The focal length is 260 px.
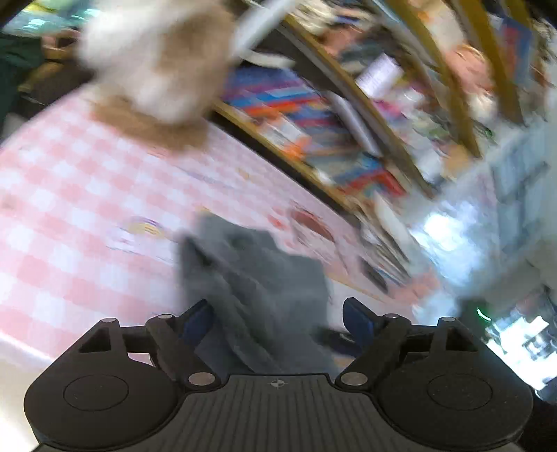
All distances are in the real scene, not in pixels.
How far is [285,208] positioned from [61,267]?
438 millimetres

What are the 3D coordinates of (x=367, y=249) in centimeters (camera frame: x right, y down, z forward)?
(27.2, 3.1, 77.4)

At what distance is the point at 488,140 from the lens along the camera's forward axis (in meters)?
0.727

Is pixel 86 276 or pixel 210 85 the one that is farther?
pixel 210 85

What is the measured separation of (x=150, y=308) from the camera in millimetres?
212

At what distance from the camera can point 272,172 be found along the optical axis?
2.042 ft

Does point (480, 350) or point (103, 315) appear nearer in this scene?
point (480, 350)

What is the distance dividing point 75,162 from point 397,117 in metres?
0.813

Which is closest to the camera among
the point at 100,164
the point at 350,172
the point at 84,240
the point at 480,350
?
the point at 480,350

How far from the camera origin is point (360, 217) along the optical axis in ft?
2.915

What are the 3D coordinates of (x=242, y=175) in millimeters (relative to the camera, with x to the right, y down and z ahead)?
(-72, -126, 505)

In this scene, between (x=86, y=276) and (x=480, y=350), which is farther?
(x=86, y=276)

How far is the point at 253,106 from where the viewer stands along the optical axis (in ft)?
2.150

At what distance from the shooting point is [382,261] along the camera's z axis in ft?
2.660

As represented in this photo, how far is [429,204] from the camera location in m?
0.968

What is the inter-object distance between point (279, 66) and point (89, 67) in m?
0.463

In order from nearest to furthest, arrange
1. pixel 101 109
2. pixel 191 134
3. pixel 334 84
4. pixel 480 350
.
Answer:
pixel 480 350, pixel 101 109, pixel 191 134, pixel 334 84

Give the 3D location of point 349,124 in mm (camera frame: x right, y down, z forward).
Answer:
(213, -347, 716)

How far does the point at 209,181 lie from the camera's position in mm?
411

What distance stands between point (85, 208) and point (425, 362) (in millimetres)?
297

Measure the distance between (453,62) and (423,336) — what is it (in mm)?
843

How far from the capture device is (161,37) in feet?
0.768

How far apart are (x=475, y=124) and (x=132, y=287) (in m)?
1.095
